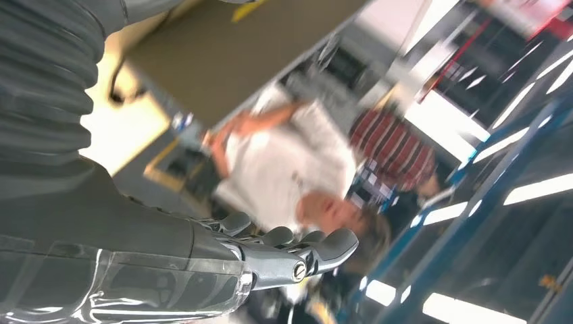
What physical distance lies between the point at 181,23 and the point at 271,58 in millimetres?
190

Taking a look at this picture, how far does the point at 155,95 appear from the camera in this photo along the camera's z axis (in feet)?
1.606

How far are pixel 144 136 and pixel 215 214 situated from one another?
1854 mm

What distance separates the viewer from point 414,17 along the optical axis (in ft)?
1.768

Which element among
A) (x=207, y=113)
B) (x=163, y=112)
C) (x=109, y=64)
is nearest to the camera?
(x=207, y=113)

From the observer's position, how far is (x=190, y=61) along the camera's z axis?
349 millimetres

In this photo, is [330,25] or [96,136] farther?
[96,136]

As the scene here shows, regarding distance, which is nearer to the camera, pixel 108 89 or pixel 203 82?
pixel 203 82

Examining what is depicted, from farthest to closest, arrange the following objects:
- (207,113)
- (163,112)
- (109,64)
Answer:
1. (163,112)
2. (109,64)
3. (207,113)

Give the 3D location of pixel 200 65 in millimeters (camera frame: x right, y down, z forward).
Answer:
(-100, -118, 338)

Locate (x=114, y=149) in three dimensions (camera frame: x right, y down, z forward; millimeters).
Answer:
(-308, -29, 520)

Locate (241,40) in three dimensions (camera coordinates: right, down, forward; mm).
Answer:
(-53, -150, 346)

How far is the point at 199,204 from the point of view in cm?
243.2

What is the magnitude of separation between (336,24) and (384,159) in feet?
6.827

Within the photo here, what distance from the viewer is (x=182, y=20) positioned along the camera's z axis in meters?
0.418

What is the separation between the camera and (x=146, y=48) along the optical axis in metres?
0.397

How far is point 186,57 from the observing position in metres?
0.356

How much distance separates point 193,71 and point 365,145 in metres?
2.106

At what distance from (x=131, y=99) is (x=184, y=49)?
0.155 meters

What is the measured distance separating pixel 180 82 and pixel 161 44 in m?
0.107

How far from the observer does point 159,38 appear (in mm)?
404

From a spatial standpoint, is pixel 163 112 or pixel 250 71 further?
pixel 163 112

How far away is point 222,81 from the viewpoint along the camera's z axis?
1.018 feet
